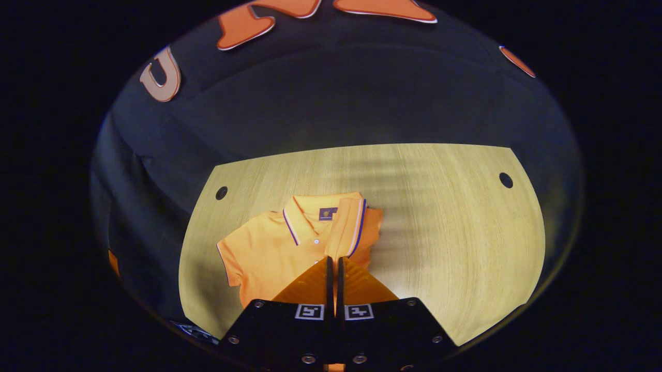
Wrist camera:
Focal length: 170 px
**Could you check which is nearer to the camera, pixel (429, 204) or pixel (432, 281)?**
pixel (432, 281)

**Could you check which is nearer to the camera, pixel (380, 257) or pixel (342, 167)?**
pixel (380, 257)

**From where this photo was taken, how far away is pixel (473, 204) (millimetres)?**
278 mm

**Find the distance between pixel (260, 222) and the camera. [millimetres]**
367 mm

